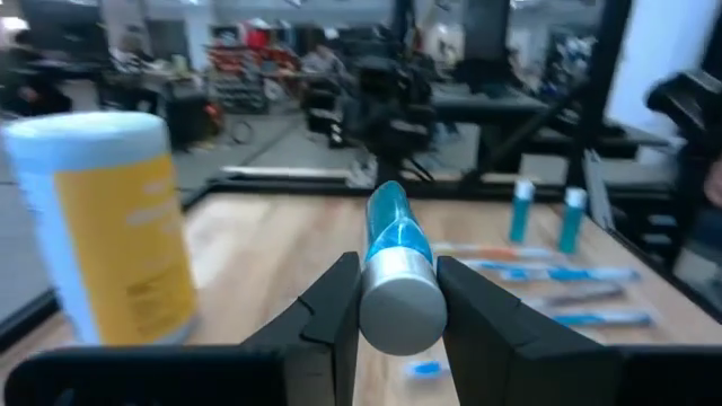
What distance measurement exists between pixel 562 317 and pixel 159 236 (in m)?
0.42

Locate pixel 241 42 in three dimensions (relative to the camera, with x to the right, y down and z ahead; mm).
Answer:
(-1429, -1892, 4235)

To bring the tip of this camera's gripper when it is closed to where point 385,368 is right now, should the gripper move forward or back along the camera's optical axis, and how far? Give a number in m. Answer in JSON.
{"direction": "forward", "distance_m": 0.228}

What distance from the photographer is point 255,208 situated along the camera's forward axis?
2.264 feet

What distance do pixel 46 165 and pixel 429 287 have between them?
0.30m

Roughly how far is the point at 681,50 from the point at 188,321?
3.71m

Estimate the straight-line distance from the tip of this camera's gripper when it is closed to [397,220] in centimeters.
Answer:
2.9

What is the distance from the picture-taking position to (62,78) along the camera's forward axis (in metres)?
3.35

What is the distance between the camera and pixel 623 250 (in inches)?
21.98

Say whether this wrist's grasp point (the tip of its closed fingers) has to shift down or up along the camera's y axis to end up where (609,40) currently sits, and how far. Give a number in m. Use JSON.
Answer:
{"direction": "up", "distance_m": 0.292}

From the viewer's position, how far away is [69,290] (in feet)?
0.97

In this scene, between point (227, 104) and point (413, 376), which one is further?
point (227, 104)

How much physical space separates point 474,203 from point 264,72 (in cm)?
419.4

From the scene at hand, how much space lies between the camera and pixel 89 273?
29.1cm

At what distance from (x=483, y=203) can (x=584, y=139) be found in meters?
0.21

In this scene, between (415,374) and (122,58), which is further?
(122,58)

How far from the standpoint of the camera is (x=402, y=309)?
9.6cm

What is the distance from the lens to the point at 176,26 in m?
4.09

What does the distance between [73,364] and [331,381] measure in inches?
1.47

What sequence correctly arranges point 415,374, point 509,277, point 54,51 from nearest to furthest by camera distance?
1. point 415,374
2. point 509,277
3. point 54,51

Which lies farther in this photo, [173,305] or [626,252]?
[626,252]

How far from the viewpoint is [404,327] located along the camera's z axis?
0.10m

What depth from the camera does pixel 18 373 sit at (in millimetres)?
35

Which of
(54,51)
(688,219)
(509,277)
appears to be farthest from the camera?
(54,51)

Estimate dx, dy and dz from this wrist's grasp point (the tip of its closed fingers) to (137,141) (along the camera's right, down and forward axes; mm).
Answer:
(-189, -68, 175)

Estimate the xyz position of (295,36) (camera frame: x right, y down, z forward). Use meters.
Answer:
(-0.789, -1.907, 4.131)

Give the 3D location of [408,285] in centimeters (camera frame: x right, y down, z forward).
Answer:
(1.2, 2.1, 9.4)
